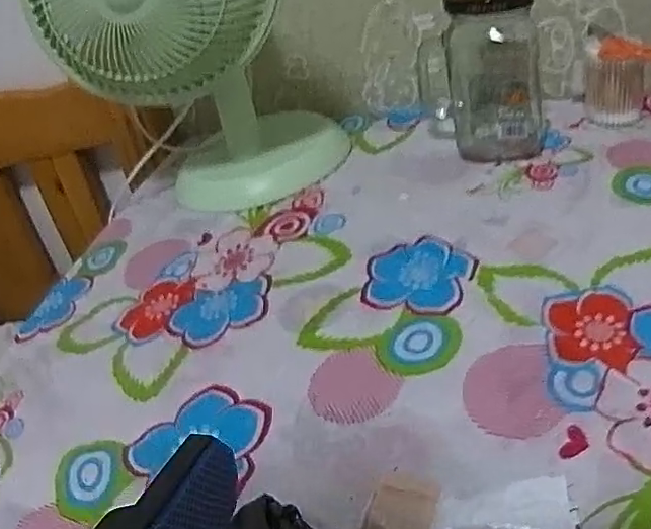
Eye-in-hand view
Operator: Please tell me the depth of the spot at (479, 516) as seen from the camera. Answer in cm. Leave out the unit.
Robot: 22.6
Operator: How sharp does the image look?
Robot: Somewhat soft and grainy
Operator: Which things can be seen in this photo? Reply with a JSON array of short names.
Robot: ["desk fan", "glass jar with handle", "container of thin sticks", "floral tablecloth", "wooden chair", "light brown flat item", "black gripper parts"]
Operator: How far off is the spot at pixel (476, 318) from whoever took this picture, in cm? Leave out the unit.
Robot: 35.0
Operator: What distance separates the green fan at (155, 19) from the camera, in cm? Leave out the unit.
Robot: 41.1
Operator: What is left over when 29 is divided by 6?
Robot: A remainder of 5
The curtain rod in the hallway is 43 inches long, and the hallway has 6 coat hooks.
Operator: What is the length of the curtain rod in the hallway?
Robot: The curtain rod is 43 inches long.
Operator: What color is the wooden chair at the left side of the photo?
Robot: The wooden chair is orange-brown.
